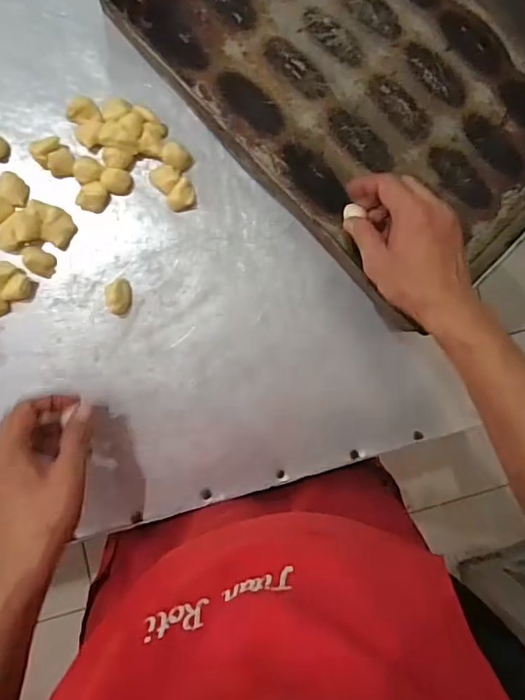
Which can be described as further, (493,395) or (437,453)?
(437,453)

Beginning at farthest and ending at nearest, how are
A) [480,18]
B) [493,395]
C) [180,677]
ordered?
1. [480,18]
2. [493,395]
3. [180,677]

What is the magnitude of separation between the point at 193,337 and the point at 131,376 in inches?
2.99

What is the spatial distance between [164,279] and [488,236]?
37.4 cm

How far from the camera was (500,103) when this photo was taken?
58.1cm

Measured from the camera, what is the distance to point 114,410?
55.9 cm

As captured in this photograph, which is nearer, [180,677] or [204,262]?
[180,677]

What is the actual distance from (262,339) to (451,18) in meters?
0.45

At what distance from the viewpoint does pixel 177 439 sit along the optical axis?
22.56 inches

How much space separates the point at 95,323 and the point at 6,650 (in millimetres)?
281

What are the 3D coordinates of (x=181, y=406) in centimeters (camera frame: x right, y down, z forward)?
(-8.7, 5.7, 57.2)

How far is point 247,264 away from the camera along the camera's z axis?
564 millimetres

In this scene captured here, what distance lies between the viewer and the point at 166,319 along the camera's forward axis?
0.56 meters

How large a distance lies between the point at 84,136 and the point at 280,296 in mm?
272

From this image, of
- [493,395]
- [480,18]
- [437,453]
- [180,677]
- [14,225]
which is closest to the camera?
[180,677]

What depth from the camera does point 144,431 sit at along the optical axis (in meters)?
0.57

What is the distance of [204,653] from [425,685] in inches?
4.63

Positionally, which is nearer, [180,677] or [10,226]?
[180,677]

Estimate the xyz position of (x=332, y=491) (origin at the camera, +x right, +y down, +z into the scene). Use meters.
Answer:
(0.076, 0.148, 0.587)

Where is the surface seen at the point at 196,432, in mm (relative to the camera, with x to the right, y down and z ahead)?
(-70, 85, 576)

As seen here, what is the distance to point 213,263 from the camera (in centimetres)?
56.2

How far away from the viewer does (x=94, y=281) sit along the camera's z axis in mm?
553

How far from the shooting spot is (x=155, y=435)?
0.57 m
